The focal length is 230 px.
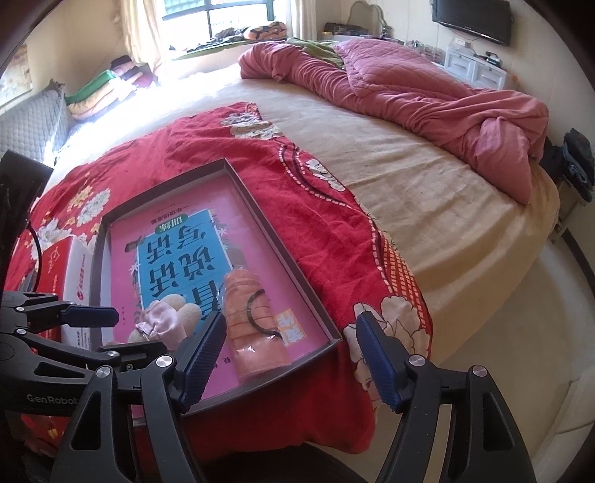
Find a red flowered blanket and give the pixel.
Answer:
(297, 207)

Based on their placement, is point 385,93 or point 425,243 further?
point 385,93

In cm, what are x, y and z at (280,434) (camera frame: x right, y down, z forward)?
(-1.0, 14.5, 14.3)

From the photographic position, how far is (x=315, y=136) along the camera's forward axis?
402mm

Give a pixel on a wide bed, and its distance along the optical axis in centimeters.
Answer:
(427, 207), 27.7 centimeters

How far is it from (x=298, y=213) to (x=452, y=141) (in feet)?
1.28

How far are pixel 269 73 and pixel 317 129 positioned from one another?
1.966 feet

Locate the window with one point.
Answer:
(215,18)

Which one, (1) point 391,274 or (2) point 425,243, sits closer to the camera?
(1) point 391,274

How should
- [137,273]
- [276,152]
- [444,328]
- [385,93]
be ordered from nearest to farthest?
[444,328], [137,273], [276,152], [385,93]

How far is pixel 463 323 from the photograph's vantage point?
20.1 centimetres

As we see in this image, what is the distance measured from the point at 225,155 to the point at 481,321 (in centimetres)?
46.4

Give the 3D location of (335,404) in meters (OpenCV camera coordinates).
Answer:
(0.035, 0.122, 0.157)

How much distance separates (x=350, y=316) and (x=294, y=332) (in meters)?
0.05

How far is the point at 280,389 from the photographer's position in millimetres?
159

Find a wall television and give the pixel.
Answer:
(472,18)

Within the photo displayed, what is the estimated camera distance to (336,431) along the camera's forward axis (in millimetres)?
152

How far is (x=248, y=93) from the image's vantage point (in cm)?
65.0

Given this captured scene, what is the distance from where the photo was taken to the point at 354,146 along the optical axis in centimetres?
37.3

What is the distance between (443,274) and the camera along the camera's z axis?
0.705ft

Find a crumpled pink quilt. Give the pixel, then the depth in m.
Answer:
(409, 93), 0.410 m

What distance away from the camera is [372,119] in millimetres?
465
